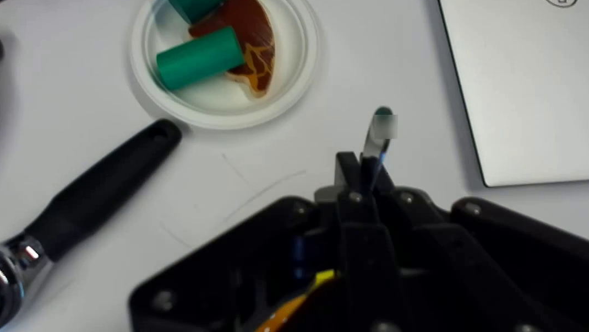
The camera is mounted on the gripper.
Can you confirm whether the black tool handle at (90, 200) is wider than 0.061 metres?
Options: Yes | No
No
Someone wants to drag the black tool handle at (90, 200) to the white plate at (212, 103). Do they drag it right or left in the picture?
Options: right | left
right
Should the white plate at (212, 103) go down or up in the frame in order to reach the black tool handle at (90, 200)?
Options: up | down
down
